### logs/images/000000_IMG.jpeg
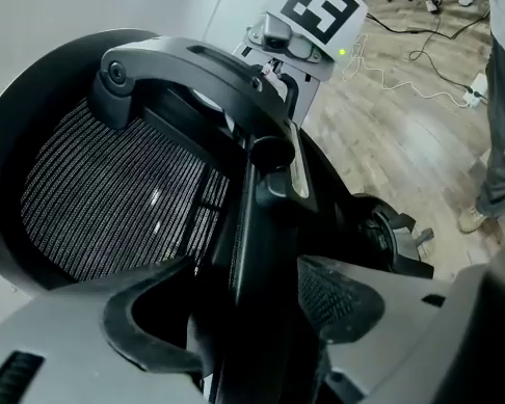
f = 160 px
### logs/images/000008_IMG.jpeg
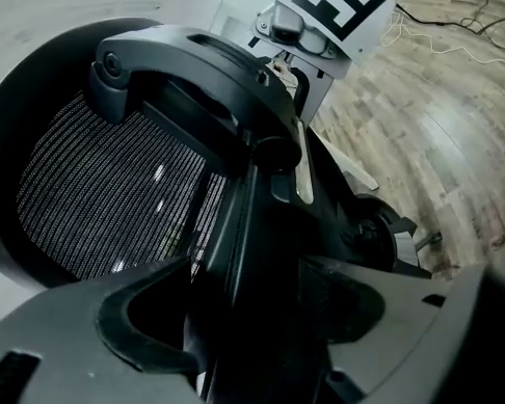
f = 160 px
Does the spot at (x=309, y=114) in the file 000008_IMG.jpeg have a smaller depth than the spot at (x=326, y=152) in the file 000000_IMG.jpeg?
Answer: Yes.
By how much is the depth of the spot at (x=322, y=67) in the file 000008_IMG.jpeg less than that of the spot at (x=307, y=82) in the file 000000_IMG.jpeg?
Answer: 2.4 centimeters.
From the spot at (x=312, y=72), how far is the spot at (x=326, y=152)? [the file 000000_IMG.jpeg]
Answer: Approximately 203.5 centimeters.
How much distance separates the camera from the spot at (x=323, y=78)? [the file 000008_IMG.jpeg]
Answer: Approximately 13.9 centimeters.
